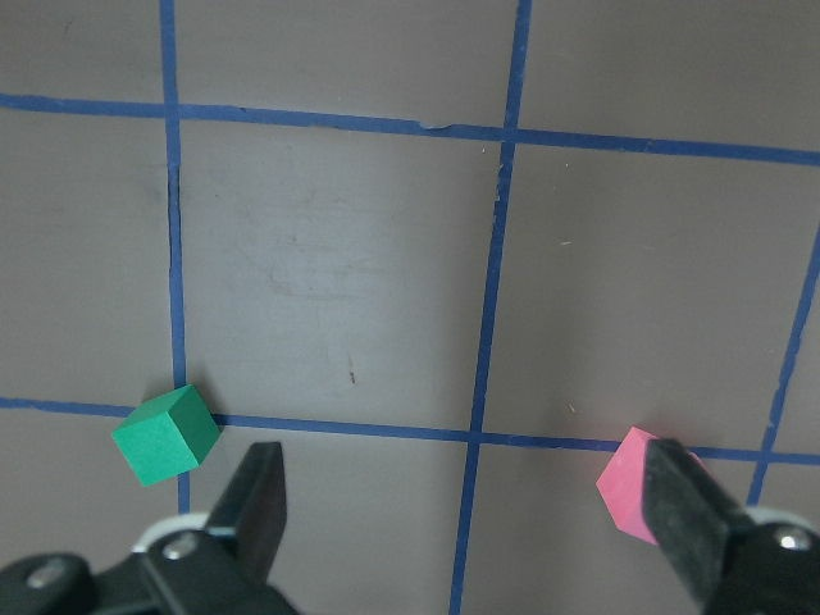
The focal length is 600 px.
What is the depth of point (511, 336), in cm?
46.3
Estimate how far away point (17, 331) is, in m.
0.465
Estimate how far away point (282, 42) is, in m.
0.406
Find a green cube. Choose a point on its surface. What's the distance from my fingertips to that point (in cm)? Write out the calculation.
Where the fingertips would meet: pixel (463, 451), depth ~ 15.9 cm
Green cube: pixel (169, 434), depth ~ 43.4 cm
Forward = object depth - fingertip depth = 43.4 - 15.9 = 27.5 cm
Right of the fingertips ~ -19.3 cm
Down from the fingertips ~ 5.5 cm
Straight-line distance = sqrt(forward**2 + right**2 + down**2) = sqrt(27.5**2 + (-19.3)**2 + 5.5**2) = 34.0 cm
